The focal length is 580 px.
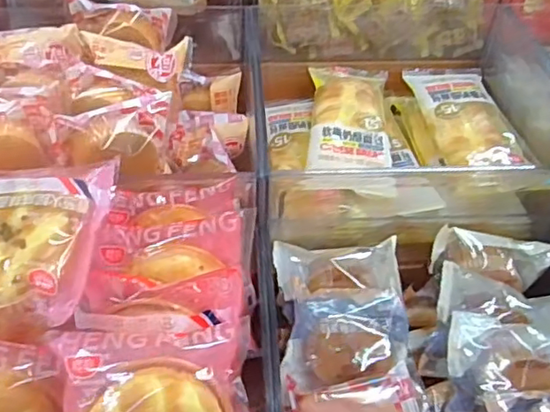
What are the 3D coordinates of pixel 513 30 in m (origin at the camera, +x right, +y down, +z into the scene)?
(0.273, -0.204, 0.663)

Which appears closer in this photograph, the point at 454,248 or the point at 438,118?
the point at 454,248

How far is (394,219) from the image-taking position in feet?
1.921

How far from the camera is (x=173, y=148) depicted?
633 mm

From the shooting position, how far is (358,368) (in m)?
0.494

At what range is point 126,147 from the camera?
1.635 ft

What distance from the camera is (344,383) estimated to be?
0.492 m

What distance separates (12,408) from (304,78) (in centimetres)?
48.5

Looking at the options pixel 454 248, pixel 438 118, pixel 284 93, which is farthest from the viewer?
pixel 284 93

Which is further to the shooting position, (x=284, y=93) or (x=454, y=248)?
(x=284, y=93)

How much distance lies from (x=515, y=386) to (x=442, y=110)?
11.96 inches

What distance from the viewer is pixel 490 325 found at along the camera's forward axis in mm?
518

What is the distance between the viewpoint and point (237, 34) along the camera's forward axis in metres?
0.674

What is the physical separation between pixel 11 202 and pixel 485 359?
405 millimetres

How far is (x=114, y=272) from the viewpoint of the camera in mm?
456

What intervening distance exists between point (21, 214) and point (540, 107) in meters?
0.529

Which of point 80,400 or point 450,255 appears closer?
point 80,400

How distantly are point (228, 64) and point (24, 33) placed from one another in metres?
0.231

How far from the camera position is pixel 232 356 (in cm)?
42.4

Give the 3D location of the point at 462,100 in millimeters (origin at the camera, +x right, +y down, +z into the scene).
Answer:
(212, -123, 661)

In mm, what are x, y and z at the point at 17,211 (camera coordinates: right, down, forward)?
(-187, 3, 413)

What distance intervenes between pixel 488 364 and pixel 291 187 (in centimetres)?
23.4

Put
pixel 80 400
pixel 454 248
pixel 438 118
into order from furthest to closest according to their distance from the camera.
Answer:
pixel 438 118 → pixel 454 248 → pixel 80 400
